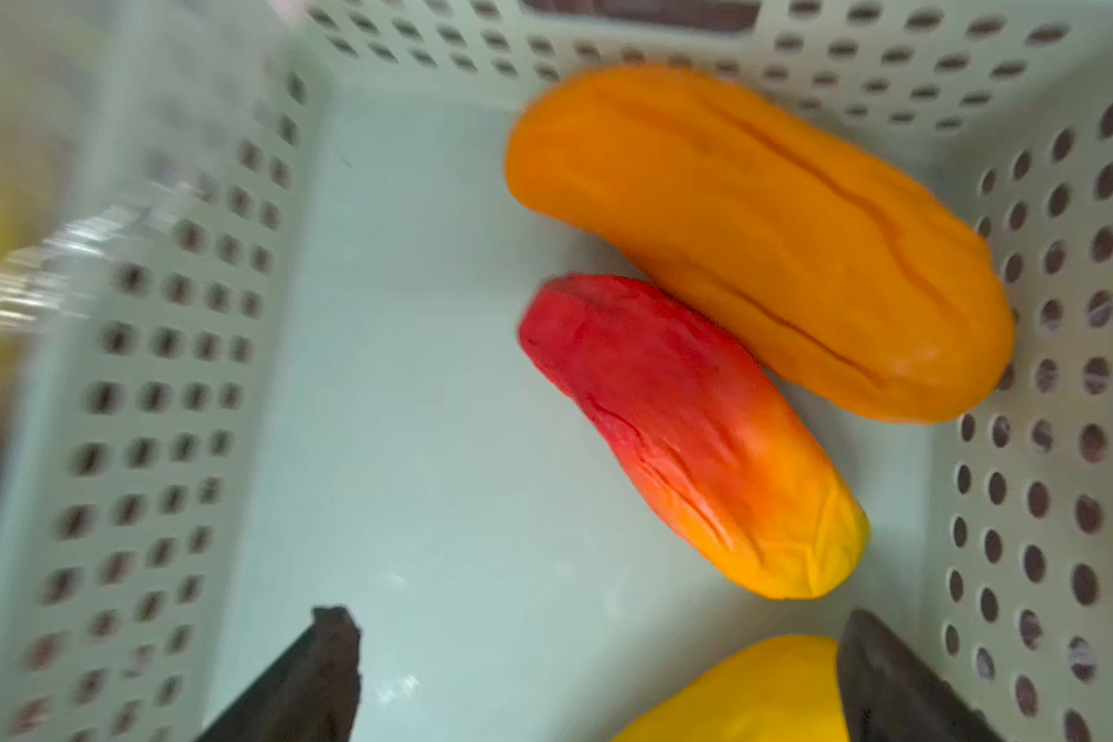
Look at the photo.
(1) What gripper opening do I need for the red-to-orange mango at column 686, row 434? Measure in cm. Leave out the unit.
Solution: 4.9
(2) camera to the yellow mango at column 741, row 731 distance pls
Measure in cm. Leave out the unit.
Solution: 15.2
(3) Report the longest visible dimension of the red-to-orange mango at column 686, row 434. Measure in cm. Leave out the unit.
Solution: 11.3
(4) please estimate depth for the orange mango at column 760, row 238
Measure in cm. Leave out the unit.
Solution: 15.5
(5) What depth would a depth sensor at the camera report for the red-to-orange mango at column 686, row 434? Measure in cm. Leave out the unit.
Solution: 16.3
